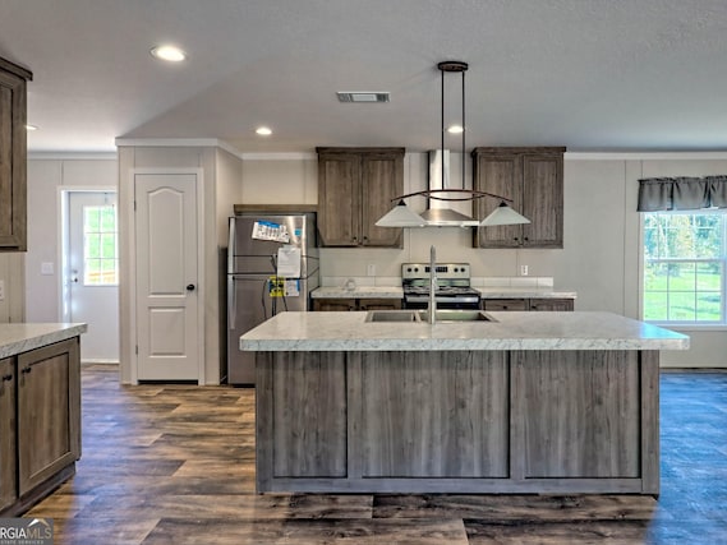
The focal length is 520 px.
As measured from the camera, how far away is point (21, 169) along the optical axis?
3.06 metres

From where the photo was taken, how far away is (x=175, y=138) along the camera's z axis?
4.91 metres

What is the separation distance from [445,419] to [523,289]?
3.18m

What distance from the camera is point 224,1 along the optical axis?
219cm

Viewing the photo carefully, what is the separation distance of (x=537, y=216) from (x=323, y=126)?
2.37 meters

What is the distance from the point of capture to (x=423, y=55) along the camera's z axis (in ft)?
9.04

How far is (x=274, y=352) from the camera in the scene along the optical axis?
107 inches

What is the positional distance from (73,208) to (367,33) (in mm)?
4713

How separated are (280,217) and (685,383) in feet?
13.7

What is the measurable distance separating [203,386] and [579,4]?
14.2 ft

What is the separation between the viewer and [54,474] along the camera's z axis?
109 inches

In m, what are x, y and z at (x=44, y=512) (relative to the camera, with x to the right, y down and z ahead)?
(-1.54, 1.16, 2.58)

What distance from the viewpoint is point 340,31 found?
8.17 feet

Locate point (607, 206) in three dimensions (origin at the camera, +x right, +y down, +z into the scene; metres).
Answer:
(2.65, -0.72, 5.59)

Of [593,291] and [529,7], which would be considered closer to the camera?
[529,7]

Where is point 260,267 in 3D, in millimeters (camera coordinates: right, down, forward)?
(-969, -48, 4934)

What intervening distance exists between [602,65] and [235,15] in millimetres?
1988

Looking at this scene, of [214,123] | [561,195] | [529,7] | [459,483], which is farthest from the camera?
[561,195]

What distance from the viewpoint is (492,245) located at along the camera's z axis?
212 inches

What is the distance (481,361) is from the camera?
2.67 m

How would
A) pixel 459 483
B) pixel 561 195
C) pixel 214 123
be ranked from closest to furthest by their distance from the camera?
pixel 459 483 → pixel 214 123 → pixel 561 195

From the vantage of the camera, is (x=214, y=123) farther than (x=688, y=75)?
Yes

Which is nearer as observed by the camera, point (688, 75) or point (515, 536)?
point (515, 536)
